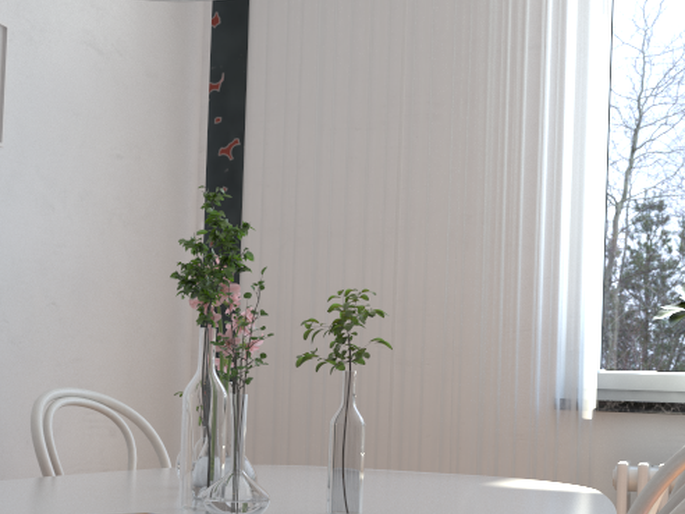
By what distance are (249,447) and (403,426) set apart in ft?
1.56

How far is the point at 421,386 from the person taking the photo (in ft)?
11.5

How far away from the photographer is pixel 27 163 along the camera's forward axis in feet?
9.41

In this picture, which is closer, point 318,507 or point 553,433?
point 318,507

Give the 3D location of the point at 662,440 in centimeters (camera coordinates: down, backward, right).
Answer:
(49, -335, 84)

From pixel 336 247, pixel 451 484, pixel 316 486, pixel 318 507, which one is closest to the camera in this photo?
pixel 318 507

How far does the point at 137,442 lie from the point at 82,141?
0.86 m

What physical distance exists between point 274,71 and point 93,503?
2305 mm

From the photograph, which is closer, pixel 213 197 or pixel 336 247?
pixel 213 197

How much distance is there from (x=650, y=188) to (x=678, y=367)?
518 mm

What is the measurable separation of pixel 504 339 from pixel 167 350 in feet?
3.19

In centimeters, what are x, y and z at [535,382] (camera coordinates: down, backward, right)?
(34, -341, 52)

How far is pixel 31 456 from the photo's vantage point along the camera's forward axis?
9.38ft

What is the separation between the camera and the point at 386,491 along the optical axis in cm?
199

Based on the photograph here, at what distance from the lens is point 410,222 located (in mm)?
3529

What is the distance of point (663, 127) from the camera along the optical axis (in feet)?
12.1

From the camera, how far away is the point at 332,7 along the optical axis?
12.1 ft

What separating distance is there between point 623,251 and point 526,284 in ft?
1.39

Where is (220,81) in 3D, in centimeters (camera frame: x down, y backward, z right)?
(-54, -384, -38)

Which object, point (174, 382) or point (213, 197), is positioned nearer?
point (213, 197)

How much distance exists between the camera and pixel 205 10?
3.89 metres

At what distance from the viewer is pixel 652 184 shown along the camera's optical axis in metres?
3.69

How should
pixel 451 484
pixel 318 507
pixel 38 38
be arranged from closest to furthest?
pixel 318 507, pixel 451 484, pixel 38 38
